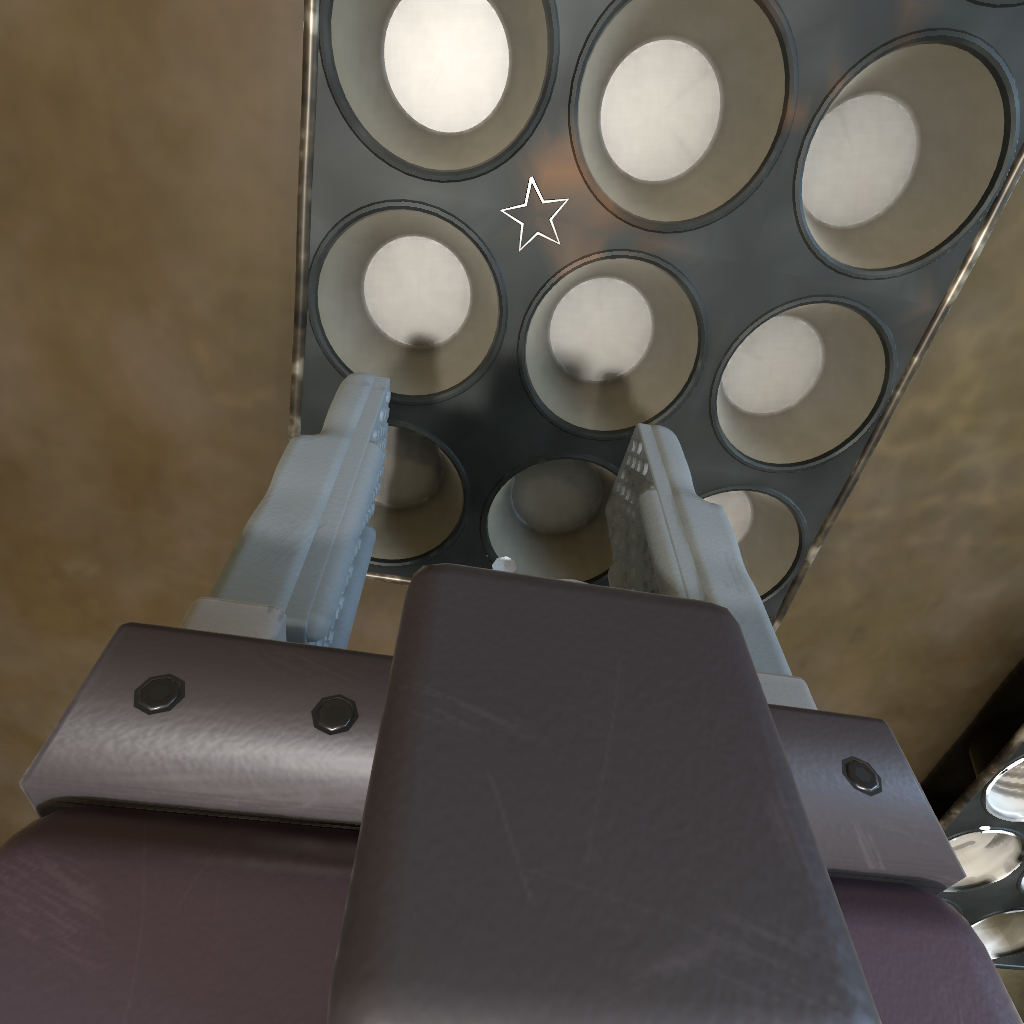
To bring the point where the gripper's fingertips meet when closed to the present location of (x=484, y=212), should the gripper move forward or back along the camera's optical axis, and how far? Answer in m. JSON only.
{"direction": "forward", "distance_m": 0.030}

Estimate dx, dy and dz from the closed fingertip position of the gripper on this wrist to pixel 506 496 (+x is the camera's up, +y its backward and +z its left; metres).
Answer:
(-0.010, -0.105, 0.001)

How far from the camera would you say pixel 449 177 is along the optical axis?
0.18 m

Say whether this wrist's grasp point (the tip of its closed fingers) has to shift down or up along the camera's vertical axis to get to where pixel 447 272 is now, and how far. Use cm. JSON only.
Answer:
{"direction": "up", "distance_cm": 6.9}

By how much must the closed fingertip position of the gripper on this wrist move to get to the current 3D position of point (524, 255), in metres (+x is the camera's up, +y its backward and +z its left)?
(0.063, -0.037, -0.005)

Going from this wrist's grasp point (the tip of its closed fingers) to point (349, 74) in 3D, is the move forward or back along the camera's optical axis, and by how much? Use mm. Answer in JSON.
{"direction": "forward", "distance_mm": 19}

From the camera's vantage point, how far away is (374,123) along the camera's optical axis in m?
0.18

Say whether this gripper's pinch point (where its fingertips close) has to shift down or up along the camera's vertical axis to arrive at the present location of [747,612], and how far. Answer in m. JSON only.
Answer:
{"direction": "down", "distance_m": 0.033}

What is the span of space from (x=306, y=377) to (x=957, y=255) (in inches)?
8.37

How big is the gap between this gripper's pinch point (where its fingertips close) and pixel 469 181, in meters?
0.09

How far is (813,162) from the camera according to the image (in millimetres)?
207

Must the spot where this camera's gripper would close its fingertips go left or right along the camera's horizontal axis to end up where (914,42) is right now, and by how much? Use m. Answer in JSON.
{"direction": "right", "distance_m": 0.110}

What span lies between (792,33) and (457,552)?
191 mm

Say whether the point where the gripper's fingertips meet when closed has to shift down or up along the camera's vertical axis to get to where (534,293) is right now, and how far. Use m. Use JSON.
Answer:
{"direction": "up", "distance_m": 0.053}

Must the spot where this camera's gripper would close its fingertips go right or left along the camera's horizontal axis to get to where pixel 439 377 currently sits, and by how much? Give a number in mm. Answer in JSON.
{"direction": "left", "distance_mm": 24}

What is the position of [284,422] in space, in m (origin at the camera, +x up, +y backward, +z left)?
(0.036, -0.250, 0.091)

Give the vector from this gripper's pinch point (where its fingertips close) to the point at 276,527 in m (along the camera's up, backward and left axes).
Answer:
(-0.019, 0.058, 0.036)

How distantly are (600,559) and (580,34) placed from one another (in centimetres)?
17.5

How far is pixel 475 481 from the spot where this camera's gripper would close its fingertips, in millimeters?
76

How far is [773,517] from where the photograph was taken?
0.857 ft
